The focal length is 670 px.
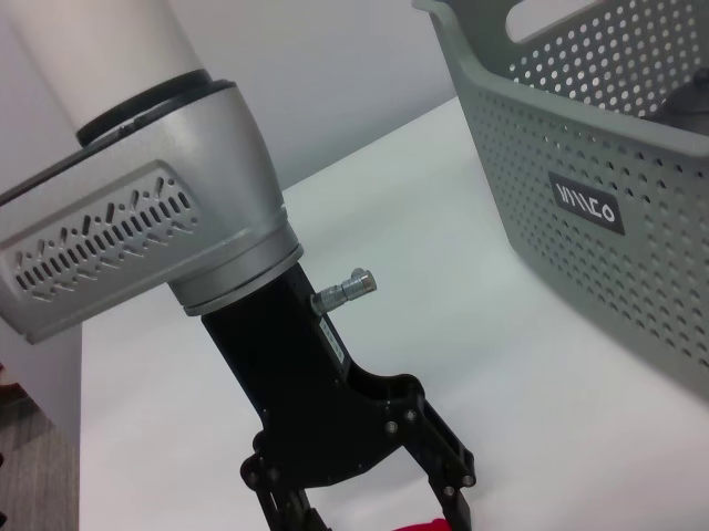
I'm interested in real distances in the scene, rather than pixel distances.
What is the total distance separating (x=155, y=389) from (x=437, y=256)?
25.3 cm

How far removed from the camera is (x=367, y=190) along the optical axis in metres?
0.698

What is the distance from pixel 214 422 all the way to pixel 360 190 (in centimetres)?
31.1

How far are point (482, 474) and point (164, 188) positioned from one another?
0.225m

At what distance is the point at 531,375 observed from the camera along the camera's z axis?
39.7 centimetres

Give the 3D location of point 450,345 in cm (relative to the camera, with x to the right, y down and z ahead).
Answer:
(5.9, 5.1, 44.7)

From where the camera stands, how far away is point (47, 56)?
23.5 cm

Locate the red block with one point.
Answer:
[427,522]

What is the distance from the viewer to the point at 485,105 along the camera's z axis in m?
0.396

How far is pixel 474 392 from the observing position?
404 millimetres

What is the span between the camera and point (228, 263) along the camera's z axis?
0.247m

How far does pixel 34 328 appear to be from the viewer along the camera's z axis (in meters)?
0.255

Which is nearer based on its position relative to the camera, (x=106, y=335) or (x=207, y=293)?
(x=207, y=293)

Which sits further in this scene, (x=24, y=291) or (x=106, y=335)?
(x=106, y=335)

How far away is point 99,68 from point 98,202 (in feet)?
0.152

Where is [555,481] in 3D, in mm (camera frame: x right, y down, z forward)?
(96, 105, 334)

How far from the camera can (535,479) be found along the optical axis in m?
0.339

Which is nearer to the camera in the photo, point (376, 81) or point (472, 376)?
point (472, 376)
